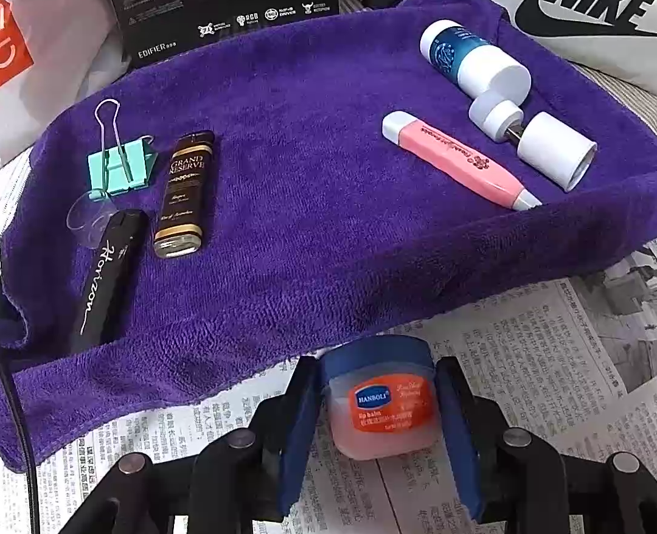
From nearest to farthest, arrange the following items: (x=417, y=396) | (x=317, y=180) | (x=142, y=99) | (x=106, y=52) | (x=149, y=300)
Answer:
(x=417, y=396) < (x=149, y=300) < (x=317, y=180) < (x=142, y=99) < (x=106, y=52)

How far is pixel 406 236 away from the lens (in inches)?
5.85

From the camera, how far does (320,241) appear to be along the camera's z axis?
0.153m

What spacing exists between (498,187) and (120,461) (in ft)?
0.542

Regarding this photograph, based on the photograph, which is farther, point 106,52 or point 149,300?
point 106,52

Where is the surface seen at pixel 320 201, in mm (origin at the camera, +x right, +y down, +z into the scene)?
(-4, -29, 165)

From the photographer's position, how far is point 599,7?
0.181 metres

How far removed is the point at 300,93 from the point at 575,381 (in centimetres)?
21.6

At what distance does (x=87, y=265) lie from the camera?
6.49 inches

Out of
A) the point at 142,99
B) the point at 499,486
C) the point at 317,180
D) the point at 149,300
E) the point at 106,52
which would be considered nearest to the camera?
the point at 499,486

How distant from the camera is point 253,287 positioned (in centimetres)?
14.4

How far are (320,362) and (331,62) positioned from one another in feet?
0.674

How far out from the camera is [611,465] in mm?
55

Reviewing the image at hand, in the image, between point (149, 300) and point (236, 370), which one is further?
point (149, 300)

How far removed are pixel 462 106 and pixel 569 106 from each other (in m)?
0.066

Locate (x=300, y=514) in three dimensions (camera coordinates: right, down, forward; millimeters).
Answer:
(-11, 79, 101)

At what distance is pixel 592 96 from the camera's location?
0.157 meters

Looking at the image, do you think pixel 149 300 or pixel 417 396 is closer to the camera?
pixel 417 396

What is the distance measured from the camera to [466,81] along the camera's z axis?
183mm

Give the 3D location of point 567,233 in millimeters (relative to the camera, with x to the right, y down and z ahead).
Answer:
(83, -12, 111)

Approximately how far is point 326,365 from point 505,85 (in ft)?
0.565

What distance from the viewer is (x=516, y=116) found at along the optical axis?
0.161 m

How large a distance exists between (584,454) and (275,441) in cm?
10.4
